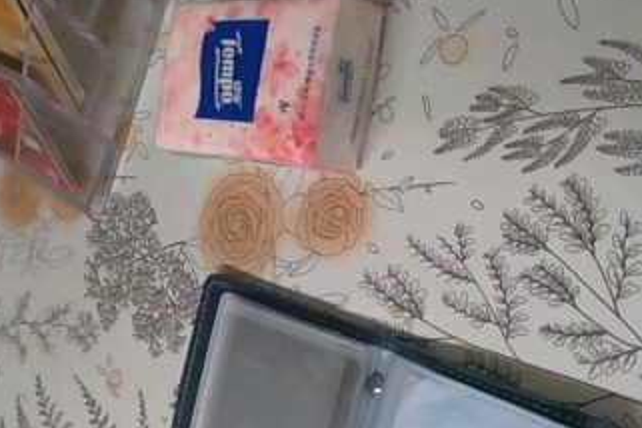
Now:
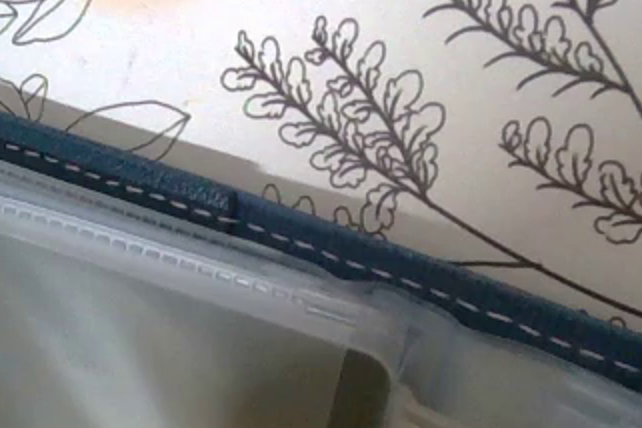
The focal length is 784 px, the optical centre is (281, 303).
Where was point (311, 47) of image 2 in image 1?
[386, 273]
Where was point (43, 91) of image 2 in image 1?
[298, 291]
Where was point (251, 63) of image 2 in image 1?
[368, 279]
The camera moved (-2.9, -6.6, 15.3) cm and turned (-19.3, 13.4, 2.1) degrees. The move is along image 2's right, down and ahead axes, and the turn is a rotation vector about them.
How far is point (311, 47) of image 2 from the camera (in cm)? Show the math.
Same point in image 1: (386, 273)
Lens distortion: small
Corrected for the turn = (386, 273) rotated by (19.3, -13.4, -2.1) degrees = (194, -7)
Parallax in x = 194 - 311 = -117 px
Pixels from centre = 194 - 281 = -87 px
Depth = (focal length * move right - pixels from centre * move ahead) / parallax = (784 * (-2.9) - (-87) * 15.3) / (-117) = (-2273.6 - (-1331.1)) / (-117) = -942.5 / (-117) = 8.1 cm
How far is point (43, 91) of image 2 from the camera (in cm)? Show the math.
Same point in image 1: (298, 291)
Lens distortion: small
Corrected for the turn = (298, 291) rotated by (19.3, -13.4, -2.1) degrees = (99, 13)
Parallax in y = 13 - 91 = -78 px
Pixels from centre = 13 - 303 = -290 px
Depth = (focal length * move down - pixels from centre * move ahead) / parallax = (784 * (-6.6) - (-290) * 15.3) / (-78) = (-5174.4 - (-4437)) / (-78) = -737.4 / (-78) = 9.5 cm
